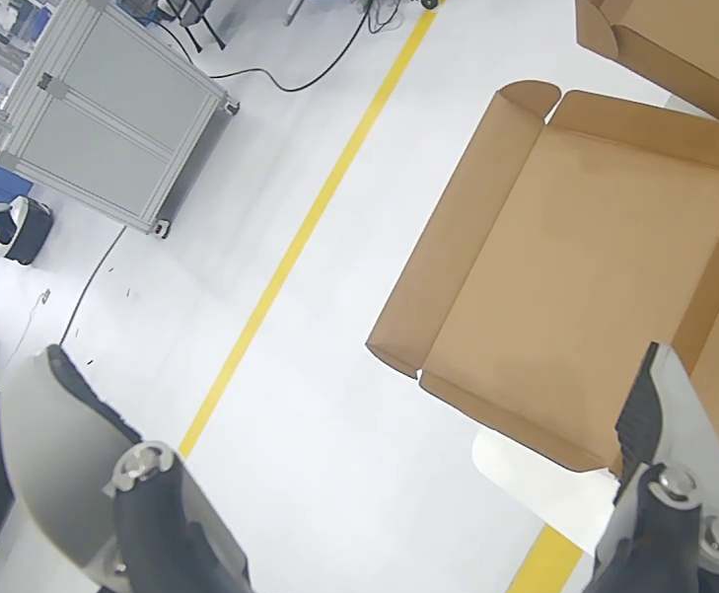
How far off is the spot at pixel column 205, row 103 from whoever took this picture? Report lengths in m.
2.811
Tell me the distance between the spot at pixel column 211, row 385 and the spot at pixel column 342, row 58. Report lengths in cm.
161.0
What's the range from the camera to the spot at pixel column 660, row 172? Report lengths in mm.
432
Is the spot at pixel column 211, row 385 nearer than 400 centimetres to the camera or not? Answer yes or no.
Yes
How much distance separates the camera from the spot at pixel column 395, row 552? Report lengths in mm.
1219
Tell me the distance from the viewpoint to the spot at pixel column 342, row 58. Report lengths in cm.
229.9
